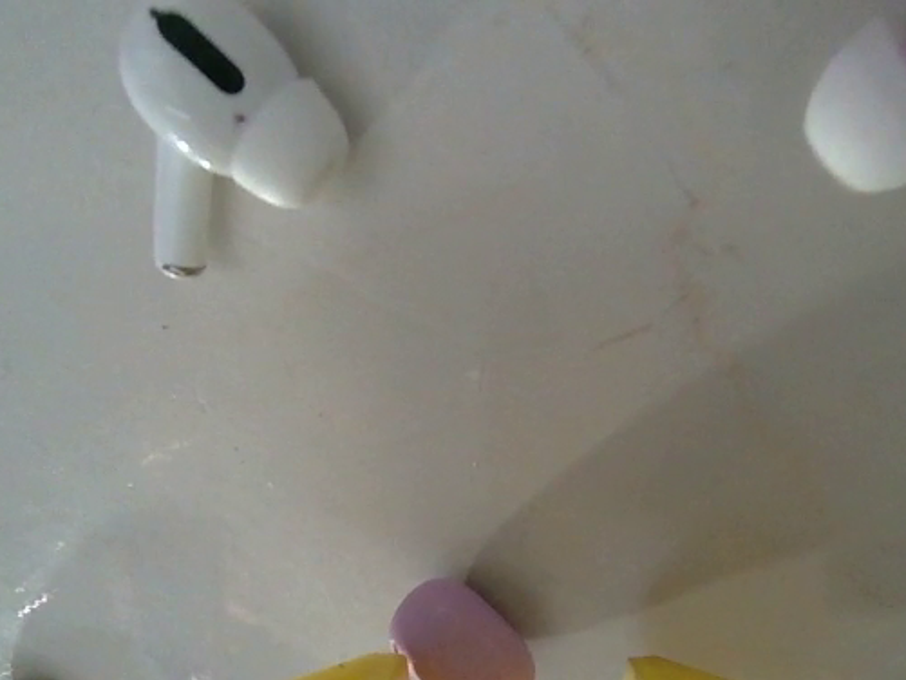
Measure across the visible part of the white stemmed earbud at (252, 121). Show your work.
True size ~ 1.8 cm
Opposite edges: (156, 140), (331, 106)
Size in pixels = sqrt((331 - 156)**2 + (140 - 106)**2) = 178 px
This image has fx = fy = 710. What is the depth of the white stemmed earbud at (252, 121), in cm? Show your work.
Distance = focal length * true size / size in pixels = 710 * 1.8 / 178 = 7.2 cm
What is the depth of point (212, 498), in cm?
11.5
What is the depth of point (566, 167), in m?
0.070
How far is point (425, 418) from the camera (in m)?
0.091
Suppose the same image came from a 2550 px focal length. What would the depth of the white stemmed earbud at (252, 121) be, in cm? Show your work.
Distance = focal length * true size / size in pixels = 2550 * 1.8 / 178 = 25.8 cm
